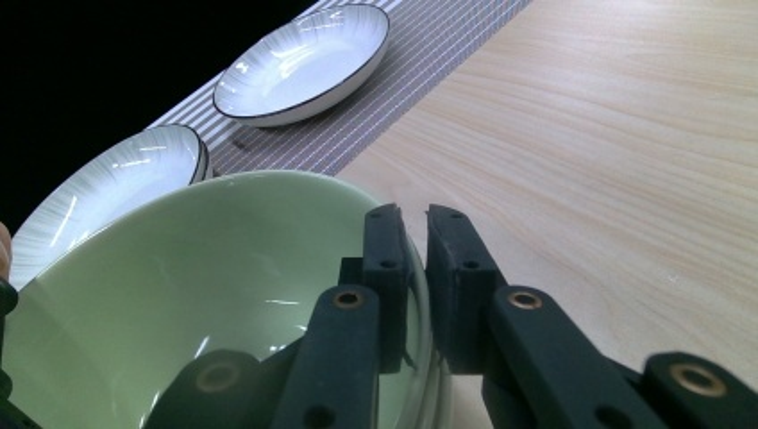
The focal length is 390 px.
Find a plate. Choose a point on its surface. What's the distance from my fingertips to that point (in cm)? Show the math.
Where the fingertips would meet: pixel (408, 235), depth ≈ 11.2 cm
Plate: pixel (313, 59), depth ≈ 42.0 cm
Forward = object depth - fingertip depth = 42.0 - 11.2 = 30.8 cm
Right of the fingertips ≈ -7.9 cm
Down from the fingertips ≈ -17.3 cm
Straight-line distance = √(forward² + right² + down²) = √(30.8² + (-7.9)² + (-17.3)²) = 36.2 cm
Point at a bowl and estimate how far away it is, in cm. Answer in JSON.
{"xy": [199, 279], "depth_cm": 18.5}
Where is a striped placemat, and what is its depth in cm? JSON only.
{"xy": [440, 29], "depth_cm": 36.5}
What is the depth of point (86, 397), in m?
0.161
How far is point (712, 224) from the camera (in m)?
0.173
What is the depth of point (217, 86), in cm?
38.2
